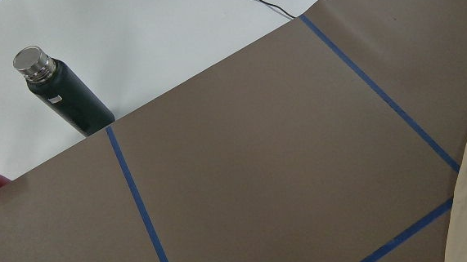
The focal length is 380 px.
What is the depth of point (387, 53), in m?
0.628
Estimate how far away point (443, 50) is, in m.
0.613
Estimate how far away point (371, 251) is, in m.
0.478
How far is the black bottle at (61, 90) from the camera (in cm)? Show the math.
True size ≈ 6.5 cm
Endpoints: (48, 105), (76, 76)
Apparent size = sqrt((76 - 48)^2 + (105 - 76)^2) = 40 px
Distance = focal length * true size / apparent size = 380 * 6.5 / 40 = 61.8 cm
